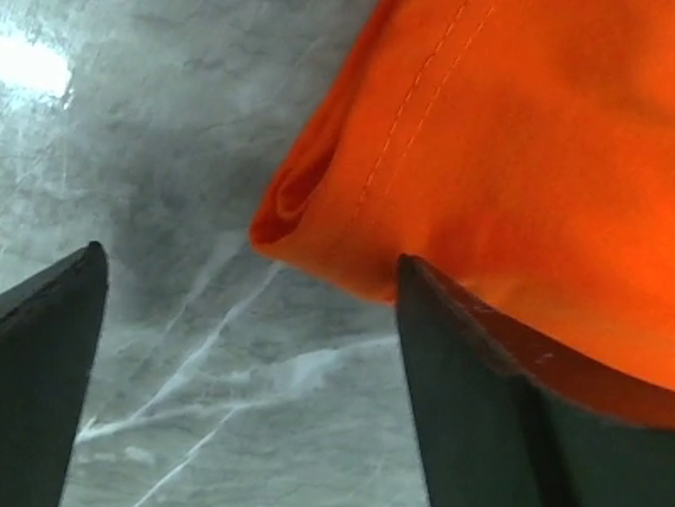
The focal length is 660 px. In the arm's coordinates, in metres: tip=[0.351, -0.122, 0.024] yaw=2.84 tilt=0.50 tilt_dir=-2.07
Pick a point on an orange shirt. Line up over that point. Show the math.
Orange shirt: pixel (568, 115)
Going straight down, the gripper lands at: (246, 240)
Offset right in the image ≈ 0.072 m
Offset up in the image ≈ 0.033 m
Image right, in the arm's axes = (cos(yaw), sin(yaw)) = (cos(2.84), sin(2.84)) = (-0.955, 0.297)
Image up, in the arm's axes = (-sin(yaw), cos(yaw)) = (-0.297, -0.955)
Move = offset right × image right + offset up × image up = 0.072 × (-0.955, 0.297) + 0.033 × (-0.297, -0.955) = (-0.079, -0.010) m
Target = tip + move = (0.351, -0.122) + (-0.079, -0.010) = (0.272, -0.132) m
Distance to move = √((-0.079)² + (-0.010)²) = 0.080 m
Lined up before moving (within 0.02 m)? 0.080 ≥ 0.02, so no
